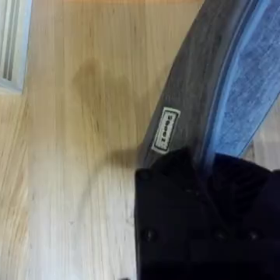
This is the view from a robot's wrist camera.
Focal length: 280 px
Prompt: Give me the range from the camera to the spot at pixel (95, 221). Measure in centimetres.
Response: 28.4 centimetres

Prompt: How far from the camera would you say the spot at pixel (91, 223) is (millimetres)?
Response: 285 millimetres

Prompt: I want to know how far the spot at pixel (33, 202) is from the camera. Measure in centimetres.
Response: 30.4 centimetres

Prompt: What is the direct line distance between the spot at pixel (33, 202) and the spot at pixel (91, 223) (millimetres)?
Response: 71 millimetres

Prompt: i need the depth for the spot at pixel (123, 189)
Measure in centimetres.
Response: 28.1 centimetres

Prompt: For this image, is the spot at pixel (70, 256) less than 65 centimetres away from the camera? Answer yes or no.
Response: Yes

